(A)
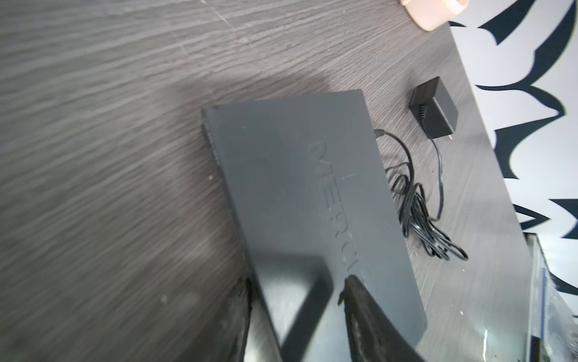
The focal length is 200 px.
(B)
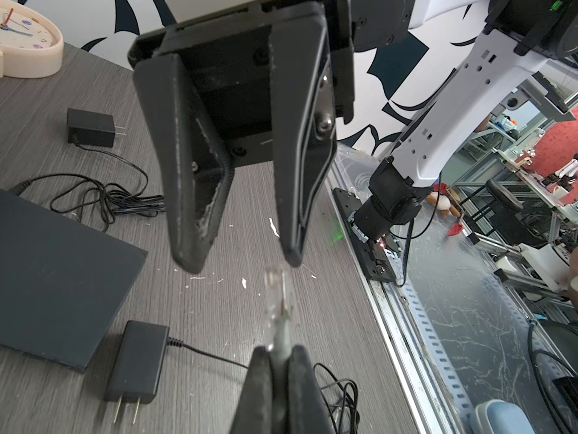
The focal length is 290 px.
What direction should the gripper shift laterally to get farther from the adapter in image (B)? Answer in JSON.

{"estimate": "right"}

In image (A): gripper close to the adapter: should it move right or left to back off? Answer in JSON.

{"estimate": "left"}

